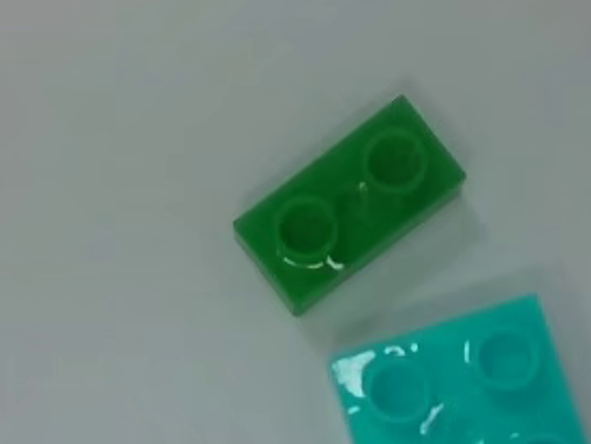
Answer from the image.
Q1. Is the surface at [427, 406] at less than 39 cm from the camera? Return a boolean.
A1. True

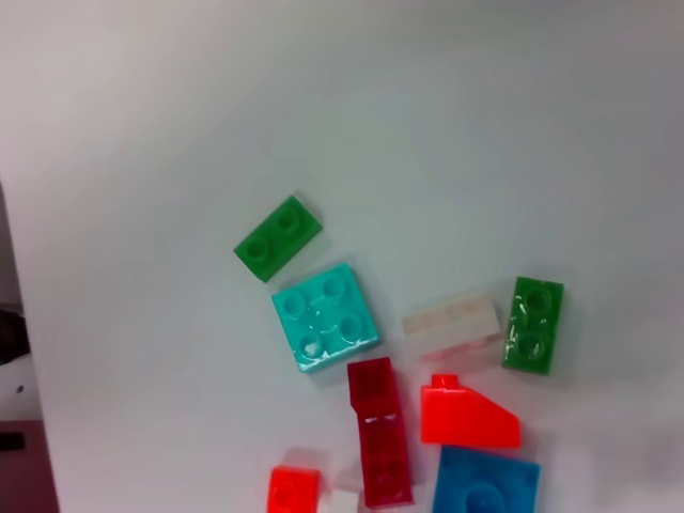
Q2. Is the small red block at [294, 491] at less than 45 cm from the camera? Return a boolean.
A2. True

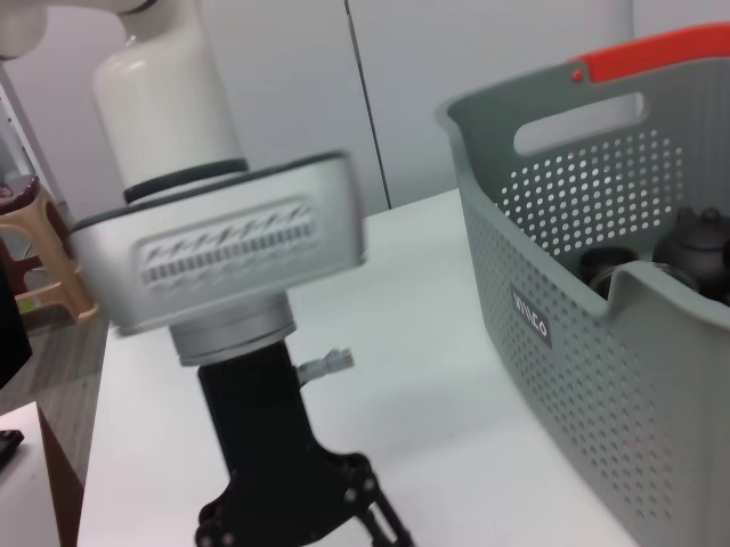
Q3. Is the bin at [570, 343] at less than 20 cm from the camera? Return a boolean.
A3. False

